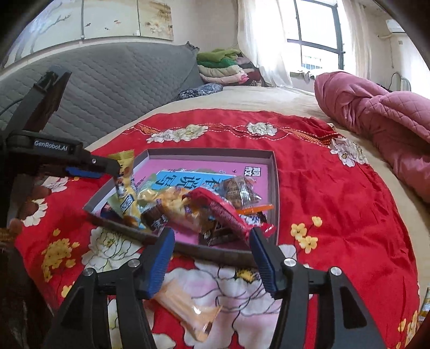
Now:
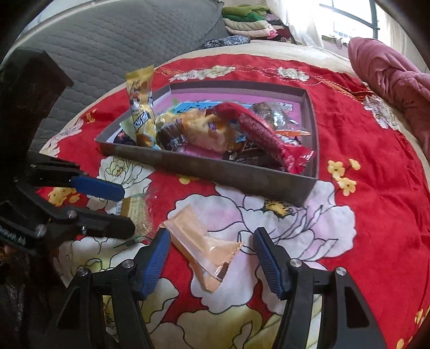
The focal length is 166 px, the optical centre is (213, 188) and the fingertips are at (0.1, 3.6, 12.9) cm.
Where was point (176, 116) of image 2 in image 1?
[156, 195]
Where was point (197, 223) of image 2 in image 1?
[183, 293]
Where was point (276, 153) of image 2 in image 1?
[241, 235]
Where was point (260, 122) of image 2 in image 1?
[227, 209]
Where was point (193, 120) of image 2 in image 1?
[171, 201]
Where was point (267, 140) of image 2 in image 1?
[233, 226]
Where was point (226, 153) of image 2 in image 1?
[201, 234]
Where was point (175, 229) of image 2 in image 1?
[167, 300]
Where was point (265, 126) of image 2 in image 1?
[232, 212]
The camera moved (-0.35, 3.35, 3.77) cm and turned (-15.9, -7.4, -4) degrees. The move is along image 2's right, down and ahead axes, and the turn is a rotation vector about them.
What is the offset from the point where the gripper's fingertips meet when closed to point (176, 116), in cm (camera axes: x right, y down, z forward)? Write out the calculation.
Same point in image 1: (156, 195)
Lens distortion: too large to triangulate
Depth: about 19.9 cm
Right of the camera: about -4.7 cm
Down from the camera: about -9.3 cm
Offset = (right, down, depth) - fingertips = (-4.7, -9.3, 19.9) - (0.1, 3.6, 12.9) = (-4.8, -12.9, 7.0) cm
If I closed now, would that point be between the fingertips? no
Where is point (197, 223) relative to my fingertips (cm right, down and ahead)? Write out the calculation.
Same point in image 1: (183, 293)
Lens distortion: too large to triangulate
Depth: about 13.0 cm
Right of the camera = (x - centre x) * depth / focal length = (197 - 213) * 13.0 / 166 = -1.3 cm
Down from the camera = (y - centre y) * depth / focal length = (223 - 188) * 13.0 / 166 = 2.7 cm
Offset = (right, down, depth) - fingertips = (-1.3, 2.7, 13.0) - (0.1, 3.6, 12.9) = (-1.4, -0.9, 0.1) cm
If I closed now, would that point be between the fingertips? yes
